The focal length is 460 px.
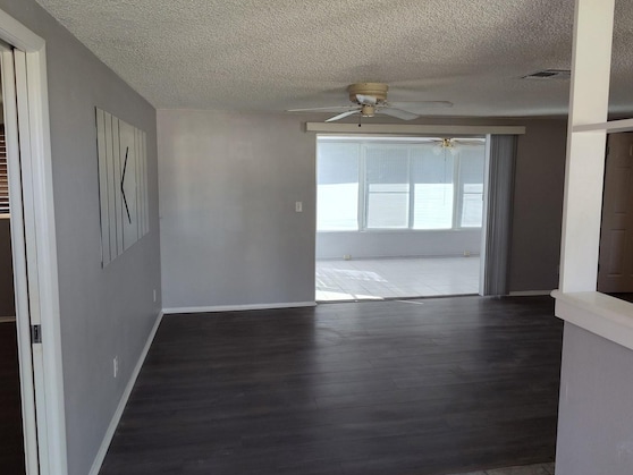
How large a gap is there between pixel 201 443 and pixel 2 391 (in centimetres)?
163

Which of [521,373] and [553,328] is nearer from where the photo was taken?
[521,373]

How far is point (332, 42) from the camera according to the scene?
218 cm

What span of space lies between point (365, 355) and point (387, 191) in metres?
5.15

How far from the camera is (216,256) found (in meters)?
5.06

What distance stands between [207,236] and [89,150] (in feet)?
9.12

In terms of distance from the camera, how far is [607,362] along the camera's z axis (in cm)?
134

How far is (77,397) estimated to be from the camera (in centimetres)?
208

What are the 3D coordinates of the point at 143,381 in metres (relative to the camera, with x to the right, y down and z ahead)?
(-1.26, 1.05, 3.37)

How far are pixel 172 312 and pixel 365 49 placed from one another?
12.2ft

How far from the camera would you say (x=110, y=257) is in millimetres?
2669

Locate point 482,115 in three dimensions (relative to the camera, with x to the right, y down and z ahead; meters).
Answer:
(1.88, -1.39, 5.10)

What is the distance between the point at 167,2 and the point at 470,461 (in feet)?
8.53

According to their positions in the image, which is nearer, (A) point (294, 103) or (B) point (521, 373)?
(B) point (521, 373)

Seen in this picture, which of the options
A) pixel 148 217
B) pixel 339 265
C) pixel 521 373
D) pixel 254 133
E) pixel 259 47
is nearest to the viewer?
pixel 259 47

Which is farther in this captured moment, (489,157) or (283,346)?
(489,157)

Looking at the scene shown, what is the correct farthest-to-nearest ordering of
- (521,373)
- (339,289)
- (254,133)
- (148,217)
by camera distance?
(339,289), (254,133), (148,217), (521,373)

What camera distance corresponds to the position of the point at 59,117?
1.86 metres

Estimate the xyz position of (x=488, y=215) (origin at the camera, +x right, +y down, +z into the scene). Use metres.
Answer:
(2.13, -0.27, 5.60)

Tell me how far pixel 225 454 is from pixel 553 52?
2.76 m

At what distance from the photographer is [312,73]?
2870mm

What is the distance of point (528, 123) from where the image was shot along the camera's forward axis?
5.50m

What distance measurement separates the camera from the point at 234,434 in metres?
2.70
